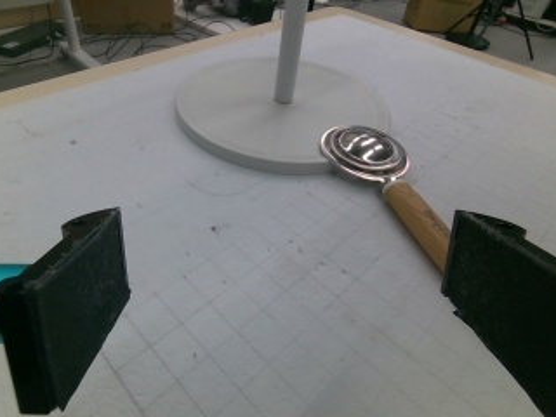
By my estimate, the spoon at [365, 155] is 12.2 inches from the camera.
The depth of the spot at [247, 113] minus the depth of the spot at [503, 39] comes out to -90.0 inches.
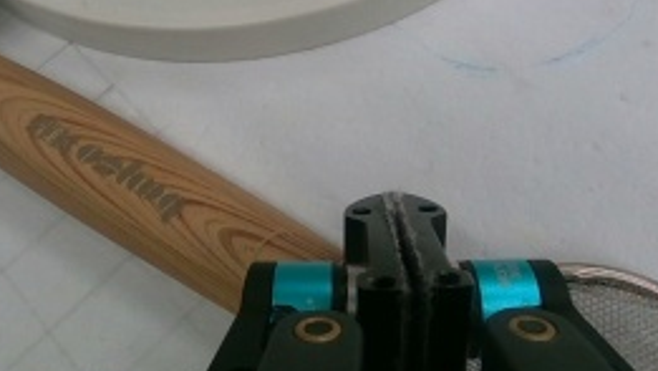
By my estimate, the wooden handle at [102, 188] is 4.5 inches from the camera.
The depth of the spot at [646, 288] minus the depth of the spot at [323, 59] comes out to -1.7 inches.
